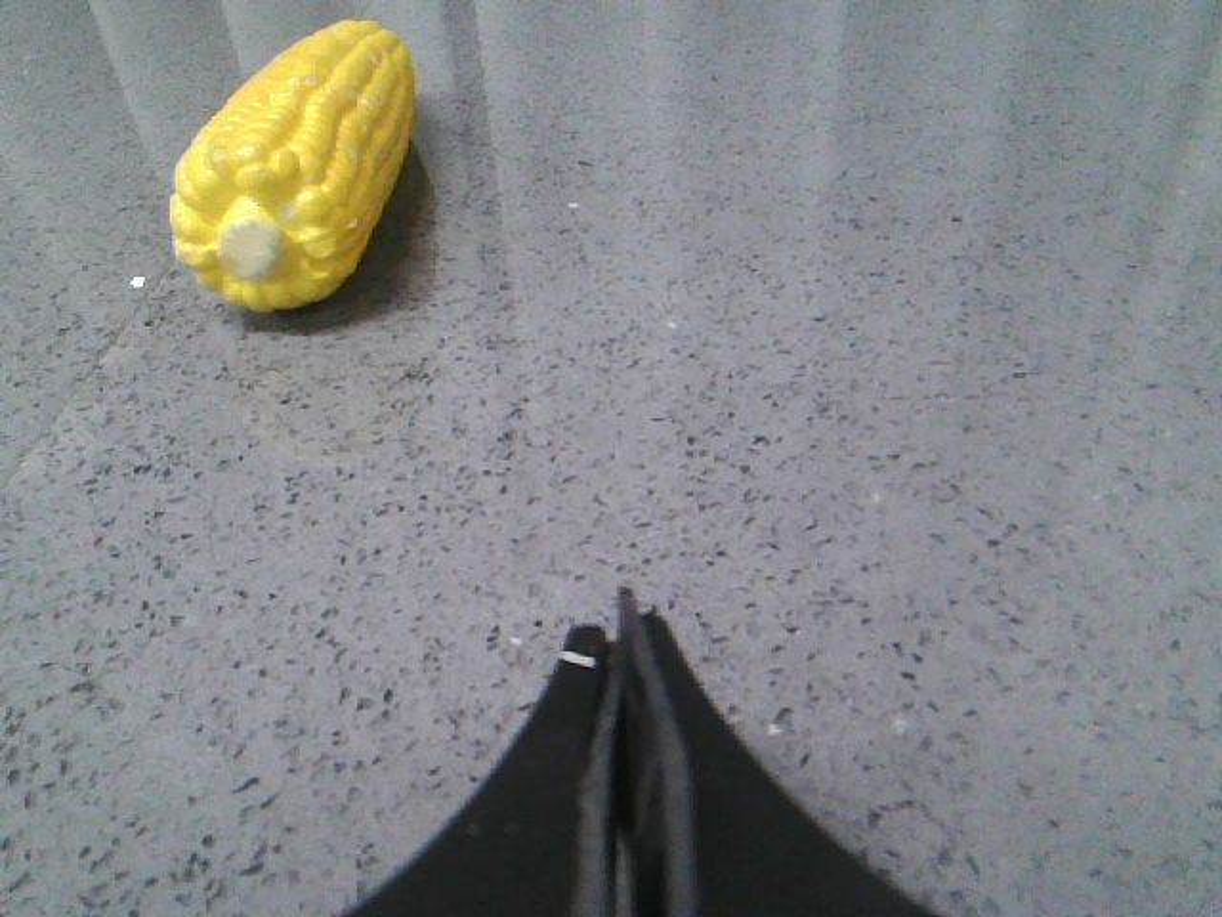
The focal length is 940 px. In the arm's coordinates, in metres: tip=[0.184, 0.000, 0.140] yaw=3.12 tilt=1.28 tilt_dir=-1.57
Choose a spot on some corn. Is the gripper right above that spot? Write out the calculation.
Corn: pixel (287, 180)
Where the gripper would land: (648, 842)
Offset right in the picture ≈ -0.078 m
Offset up in the picture ≈ 0.146 m
Picture right, in the arm's axes = (cos(yaw), sin(yaw)) = (cos(3.12), sin(3.12)) = (-1.000, 0.022)
Picture up, in the arm's axes = (-sin(yaw), cos(yaw)) = (-0.022, -1.000)
Move = offset right · picture right + offset up · picture up = -0.078 · (-1.000, 0.022) + 0.146 · (-0.022, -1.000) = (0.075, -0.148) m
Goal = tip + move = (0.184, 0.000) + (0.075, -0.148) = (0.259, -0.148) m
Length of the move = √(0.075² + (-0.148)²) = 0.166 m
Lined up (within 0.02 m)? 0.166 ≥ 0.02, so no
